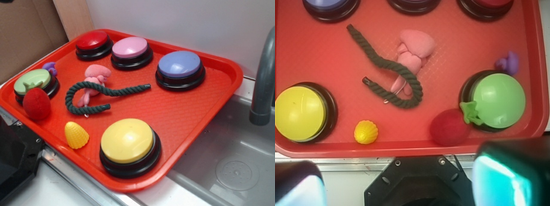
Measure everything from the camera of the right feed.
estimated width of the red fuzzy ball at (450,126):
49 mm
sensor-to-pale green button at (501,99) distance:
256 mm
